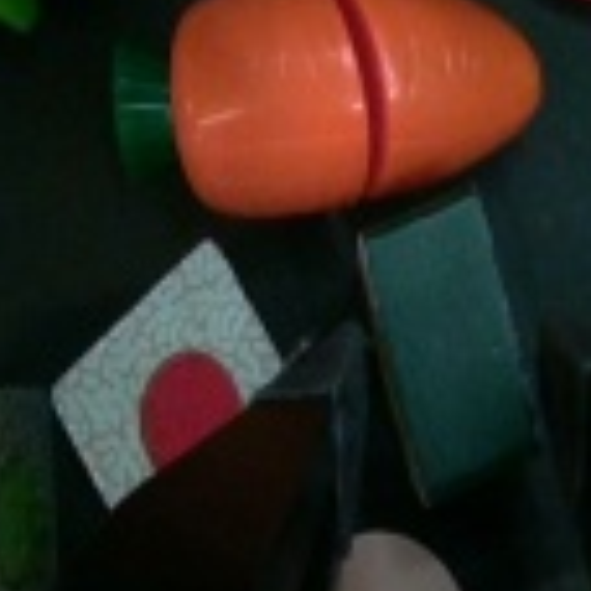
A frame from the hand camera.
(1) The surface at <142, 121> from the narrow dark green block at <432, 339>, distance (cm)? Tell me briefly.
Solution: About 5.6 centimetres, straight-line.
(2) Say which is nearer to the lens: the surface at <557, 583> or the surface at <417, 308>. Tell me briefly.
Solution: Closer: the surface at <417, 308>
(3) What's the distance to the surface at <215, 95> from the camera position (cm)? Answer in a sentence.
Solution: It's roughly 13.2 centimetres from the lens.
